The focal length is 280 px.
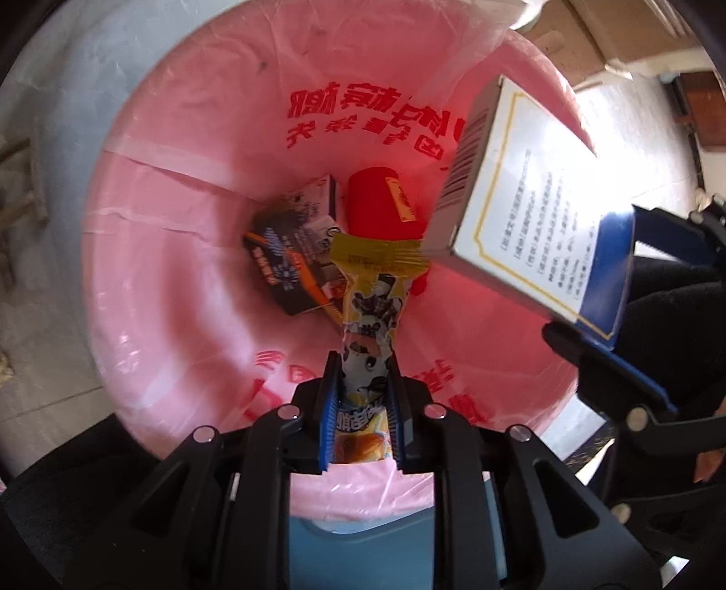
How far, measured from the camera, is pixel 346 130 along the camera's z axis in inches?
7.60

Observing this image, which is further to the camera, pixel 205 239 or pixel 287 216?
pixel 287 216

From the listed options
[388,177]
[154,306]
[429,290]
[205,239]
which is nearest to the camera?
[154,306]

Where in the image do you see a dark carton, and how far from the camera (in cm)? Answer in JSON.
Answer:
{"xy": [289, 254], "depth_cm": 23.8}

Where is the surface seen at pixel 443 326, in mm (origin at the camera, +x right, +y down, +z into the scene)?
(71, 30, 239)

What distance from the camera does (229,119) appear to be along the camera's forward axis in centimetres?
10.7

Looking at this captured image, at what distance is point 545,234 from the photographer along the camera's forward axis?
0.060 m

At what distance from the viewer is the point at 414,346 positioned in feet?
0.778

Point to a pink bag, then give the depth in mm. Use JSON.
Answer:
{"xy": [181, 236], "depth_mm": 122}

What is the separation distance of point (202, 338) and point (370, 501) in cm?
12.6

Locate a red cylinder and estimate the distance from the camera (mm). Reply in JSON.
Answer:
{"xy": [377, 204], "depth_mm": 249}

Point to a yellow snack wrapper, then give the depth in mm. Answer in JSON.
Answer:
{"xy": [369, 300], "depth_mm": 98}

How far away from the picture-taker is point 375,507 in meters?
0.112

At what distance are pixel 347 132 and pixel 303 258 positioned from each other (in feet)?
0.378

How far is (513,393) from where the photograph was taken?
0.149 meters

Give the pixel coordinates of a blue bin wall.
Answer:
(363,544)

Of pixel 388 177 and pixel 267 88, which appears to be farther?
pixel 388 177

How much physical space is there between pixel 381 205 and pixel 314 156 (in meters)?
0.076

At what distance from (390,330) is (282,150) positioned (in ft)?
0.537

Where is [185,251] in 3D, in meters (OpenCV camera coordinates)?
(-0.096, -0.022, 0.128)

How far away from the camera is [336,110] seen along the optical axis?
16.3cm

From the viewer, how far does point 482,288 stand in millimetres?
217

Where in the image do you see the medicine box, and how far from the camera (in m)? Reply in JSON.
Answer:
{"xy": [536, 204], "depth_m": 0.059}
